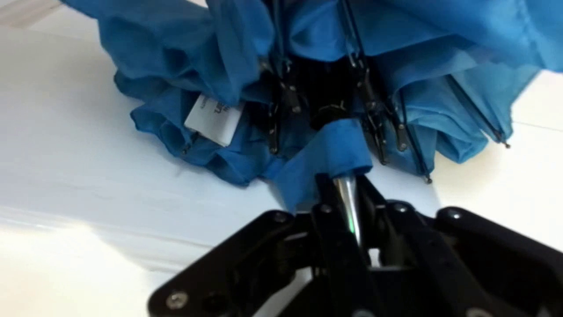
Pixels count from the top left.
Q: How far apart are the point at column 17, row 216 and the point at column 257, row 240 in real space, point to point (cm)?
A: Approx. 14.4 centimetres
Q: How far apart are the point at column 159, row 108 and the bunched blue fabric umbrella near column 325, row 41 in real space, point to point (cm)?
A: Approx. 10.4 centimetres
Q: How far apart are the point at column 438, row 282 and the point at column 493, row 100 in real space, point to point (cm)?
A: Approx. 14.1 centimetres
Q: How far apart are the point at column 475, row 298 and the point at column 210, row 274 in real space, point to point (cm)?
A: Approx. 6.7 centimetres
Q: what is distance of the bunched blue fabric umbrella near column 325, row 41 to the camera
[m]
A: Approx. 0.142 metres
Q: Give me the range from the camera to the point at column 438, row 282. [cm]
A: Approx. 7.9 centimetres
